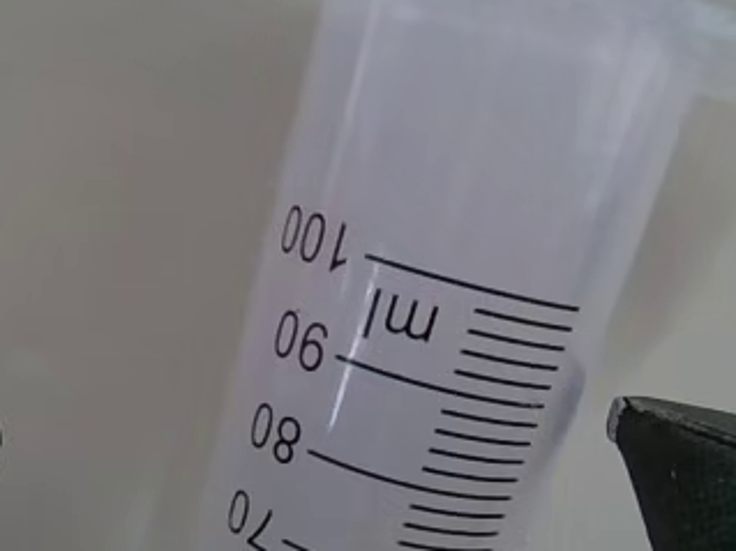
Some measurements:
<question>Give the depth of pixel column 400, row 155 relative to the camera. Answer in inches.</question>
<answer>around 3 inches</answer>
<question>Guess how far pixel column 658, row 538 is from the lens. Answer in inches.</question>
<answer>around 4 inches</answer>
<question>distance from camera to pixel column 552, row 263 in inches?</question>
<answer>around 3 inches</answer>
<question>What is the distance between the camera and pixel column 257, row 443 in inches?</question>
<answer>around 3 inches</answer>
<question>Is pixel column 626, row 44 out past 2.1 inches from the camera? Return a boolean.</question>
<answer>true</answer>
